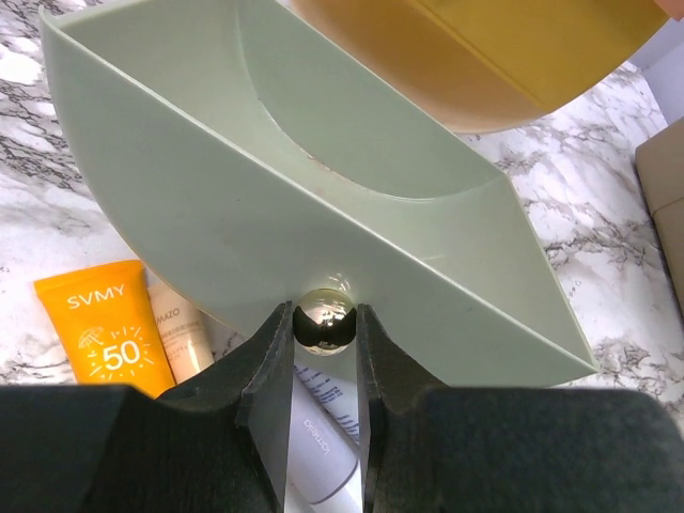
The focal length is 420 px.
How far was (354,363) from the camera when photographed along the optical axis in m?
0.164

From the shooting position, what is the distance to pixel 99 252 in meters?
0.210

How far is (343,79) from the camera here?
0.802 ft

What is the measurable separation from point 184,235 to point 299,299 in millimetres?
46

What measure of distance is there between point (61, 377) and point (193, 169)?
4.96 inches

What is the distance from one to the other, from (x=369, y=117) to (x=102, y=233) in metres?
0.163

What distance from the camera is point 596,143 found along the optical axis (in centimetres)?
52.4

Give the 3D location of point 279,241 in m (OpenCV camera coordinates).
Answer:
(-0.022, -0.007, 0.138)

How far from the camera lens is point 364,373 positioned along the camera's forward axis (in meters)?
0.090

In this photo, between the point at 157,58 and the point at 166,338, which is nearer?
the point at 157,58

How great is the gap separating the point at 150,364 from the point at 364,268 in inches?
4.52

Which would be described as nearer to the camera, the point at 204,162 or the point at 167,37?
the point at 204,162

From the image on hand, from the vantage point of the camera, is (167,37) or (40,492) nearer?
(40,492)

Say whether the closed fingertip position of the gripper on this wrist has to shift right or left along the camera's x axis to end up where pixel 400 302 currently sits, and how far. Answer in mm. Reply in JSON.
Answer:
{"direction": "right", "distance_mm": 26}

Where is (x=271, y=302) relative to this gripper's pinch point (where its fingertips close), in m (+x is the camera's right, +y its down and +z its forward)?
(-0.021, -0.003, 0.008)

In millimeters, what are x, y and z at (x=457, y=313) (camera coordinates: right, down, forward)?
(39, 18, 147)

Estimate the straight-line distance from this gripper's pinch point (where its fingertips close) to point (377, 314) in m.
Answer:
0.019

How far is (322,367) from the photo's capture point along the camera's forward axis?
0.544 feet

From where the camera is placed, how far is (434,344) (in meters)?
0.158

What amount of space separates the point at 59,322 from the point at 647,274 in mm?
530

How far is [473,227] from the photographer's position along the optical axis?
26.1 cm

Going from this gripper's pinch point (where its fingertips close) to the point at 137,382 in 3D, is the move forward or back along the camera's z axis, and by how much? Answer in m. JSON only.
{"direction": "forward", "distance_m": 0.031}

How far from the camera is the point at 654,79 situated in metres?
0.727

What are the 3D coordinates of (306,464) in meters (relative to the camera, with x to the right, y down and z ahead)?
(-0.018, 0.095, 0.195)

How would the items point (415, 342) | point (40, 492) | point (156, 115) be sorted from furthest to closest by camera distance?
point (415, 342) > point (156, 115) > point (40, 492)

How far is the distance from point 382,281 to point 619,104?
65.6cm

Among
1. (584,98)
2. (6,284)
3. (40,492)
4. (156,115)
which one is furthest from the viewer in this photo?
(584,98)
